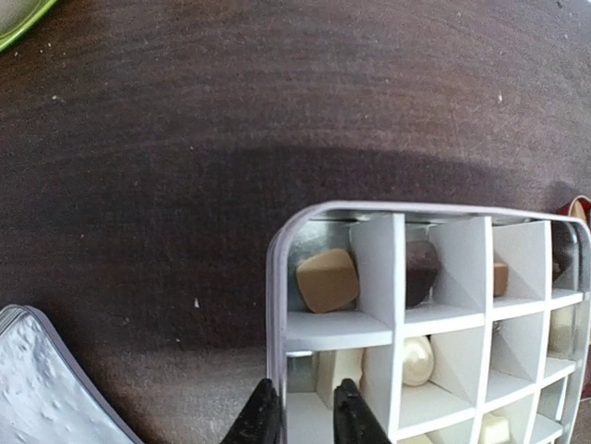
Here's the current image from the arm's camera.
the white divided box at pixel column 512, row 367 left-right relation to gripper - Right.
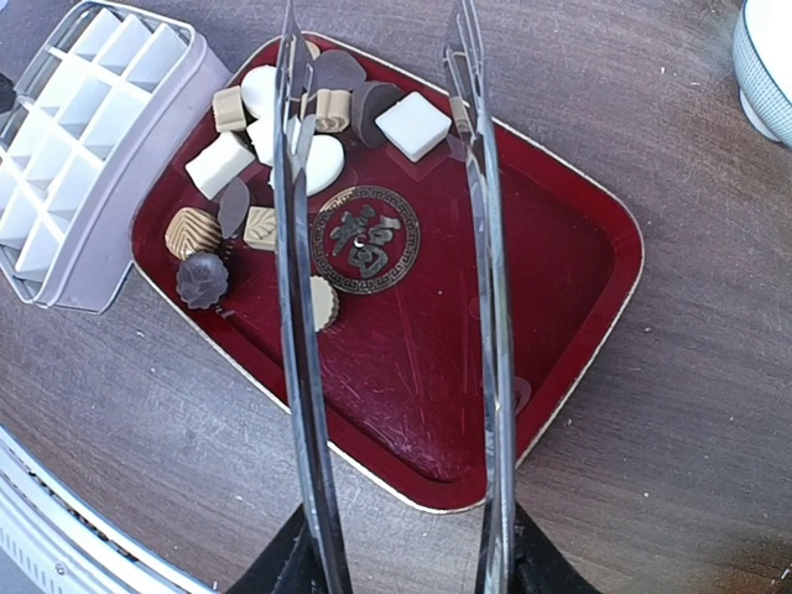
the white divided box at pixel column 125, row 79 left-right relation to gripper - Left.
